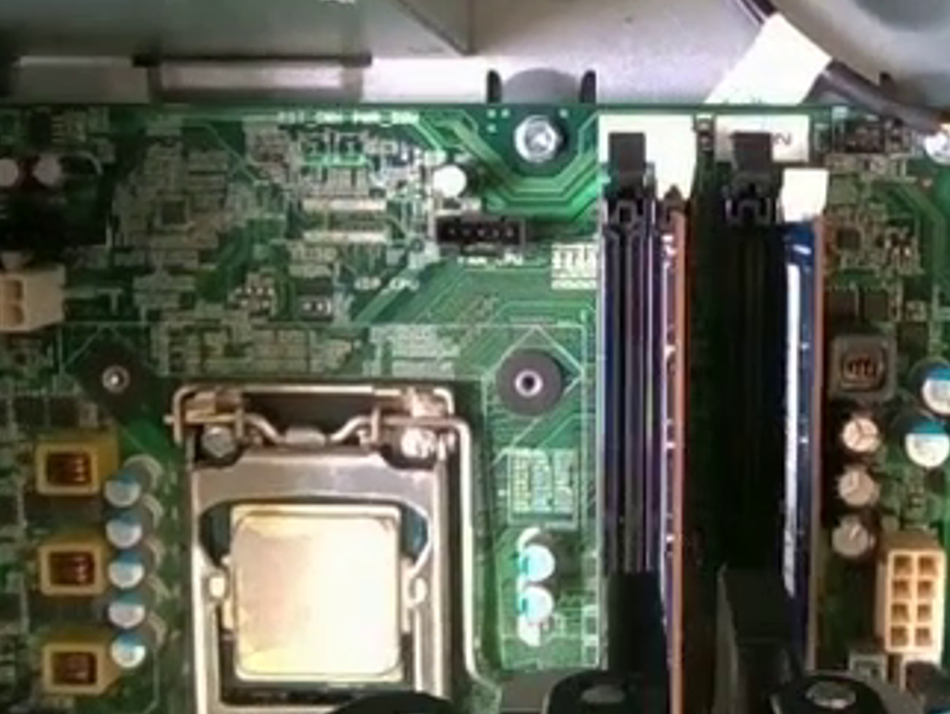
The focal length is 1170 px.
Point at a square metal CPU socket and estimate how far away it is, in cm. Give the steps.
Position in the image: (317, 615)
Edges: (317, 505), (317, 683)
Span in pixels = 683 − 505 = 178 px
Physical span ≈ 3.3 cm
Distance from the camera = focal length × physical span ÷ span in pixels = 1170 × 3.3 ÷ 178 = 21.7 cm
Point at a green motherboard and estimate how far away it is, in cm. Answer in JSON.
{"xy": [22, 385], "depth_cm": 21.1}
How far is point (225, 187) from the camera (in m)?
0.208
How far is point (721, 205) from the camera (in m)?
0.193
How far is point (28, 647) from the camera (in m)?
0.215
